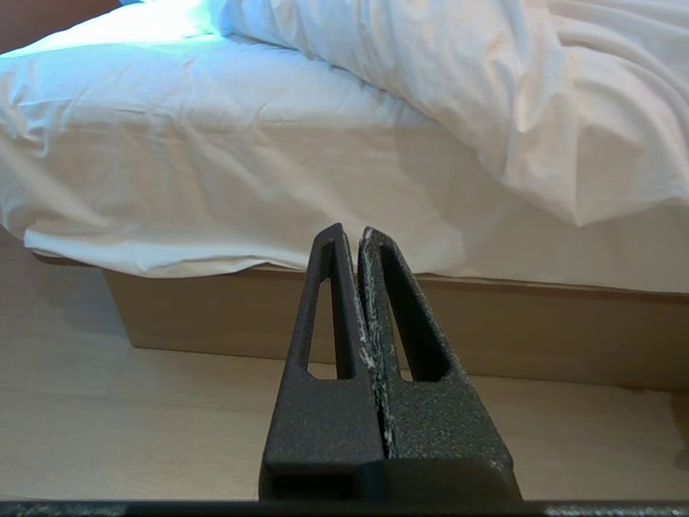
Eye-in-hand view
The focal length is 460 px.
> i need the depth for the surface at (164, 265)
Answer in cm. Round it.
70 centimetres from the camera.
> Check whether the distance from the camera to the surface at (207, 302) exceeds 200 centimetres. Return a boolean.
False
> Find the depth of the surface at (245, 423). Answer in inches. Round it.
The depth is 33 inches.
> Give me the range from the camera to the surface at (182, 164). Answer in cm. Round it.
The depth is 65 centimetres.
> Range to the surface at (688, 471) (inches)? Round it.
Estimated at 31 inches.
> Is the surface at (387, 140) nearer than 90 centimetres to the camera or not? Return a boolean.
True
